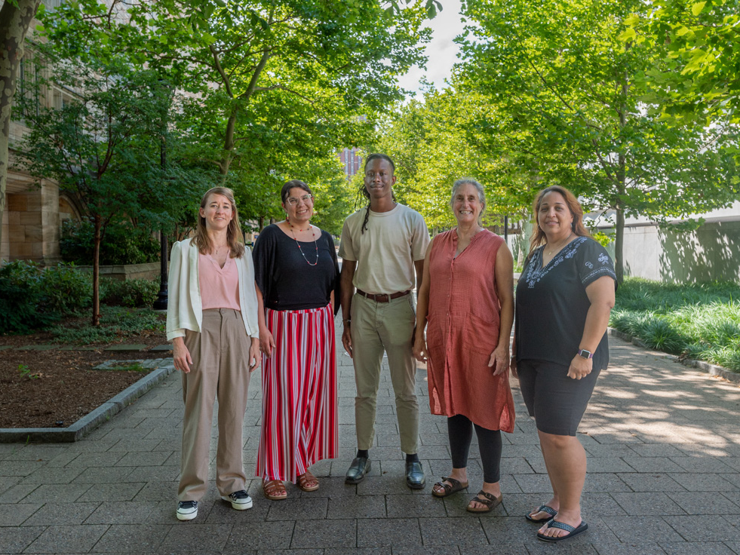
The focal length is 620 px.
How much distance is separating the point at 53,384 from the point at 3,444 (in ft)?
6.62

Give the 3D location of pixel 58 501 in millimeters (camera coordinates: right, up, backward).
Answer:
(-2021, -1457, -4041)

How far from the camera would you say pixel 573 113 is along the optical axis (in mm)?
15920

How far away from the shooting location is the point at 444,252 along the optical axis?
396 cm

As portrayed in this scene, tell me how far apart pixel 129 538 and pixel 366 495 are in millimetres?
1457

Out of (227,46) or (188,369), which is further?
(227,46)

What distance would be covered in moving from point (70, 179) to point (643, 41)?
382 inches

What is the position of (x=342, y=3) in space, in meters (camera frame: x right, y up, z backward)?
(-0.52, 5.10, -11.47)

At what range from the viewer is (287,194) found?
428cm

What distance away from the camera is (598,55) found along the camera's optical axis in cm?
1543

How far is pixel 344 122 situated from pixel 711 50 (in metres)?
13.3

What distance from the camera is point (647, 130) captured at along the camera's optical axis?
587 inches

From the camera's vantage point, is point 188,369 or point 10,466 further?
point 10,466

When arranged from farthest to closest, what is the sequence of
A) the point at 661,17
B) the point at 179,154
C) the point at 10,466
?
the point at 179,154 > the point at 661,17 > the point at 10,466

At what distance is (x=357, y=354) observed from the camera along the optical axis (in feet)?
14.5

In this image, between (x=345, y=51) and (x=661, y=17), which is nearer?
(x=661, y=17)

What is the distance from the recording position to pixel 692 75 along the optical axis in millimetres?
7467

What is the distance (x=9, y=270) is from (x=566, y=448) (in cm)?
1148

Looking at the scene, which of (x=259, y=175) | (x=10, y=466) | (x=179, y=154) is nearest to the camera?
(x=10, y=466)

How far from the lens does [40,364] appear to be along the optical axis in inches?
331

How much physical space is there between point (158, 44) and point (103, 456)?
10693 millimetres

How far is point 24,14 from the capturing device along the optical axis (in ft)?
23.0

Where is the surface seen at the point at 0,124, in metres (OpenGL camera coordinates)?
(-4.12, 1.70, -6.95)
